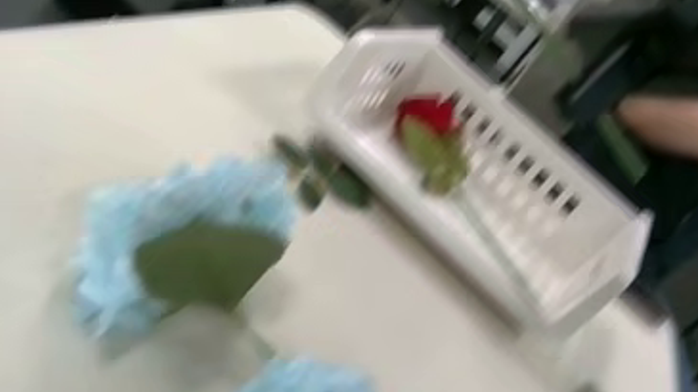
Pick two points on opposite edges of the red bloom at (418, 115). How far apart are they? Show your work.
Real size ≈ 7.3 cm
Edge pixels: (396, 115), (456, 115)
Size in pixels = 456 - 396 = 60 px
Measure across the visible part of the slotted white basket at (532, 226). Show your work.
Real size ≈ 36.2 cm
Edge pixels: (337, 56), (614, 295)
Size in pixels = √((614 - 337)² + (295 - 56)²) = 366 px
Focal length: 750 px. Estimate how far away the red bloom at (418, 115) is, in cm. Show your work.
Distance = focal length · real size / size in pixels = 750 · 7.3 / 60 = 91.2 cm
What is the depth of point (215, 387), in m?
0.466
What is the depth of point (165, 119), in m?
0.667
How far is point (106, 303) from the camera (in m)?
0.420
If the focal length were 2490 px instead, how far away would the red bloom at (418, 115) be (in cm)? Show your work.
Distance = focal length · real size / size in pixels = 2490 · 7.3 / 60 = 302.9 cm
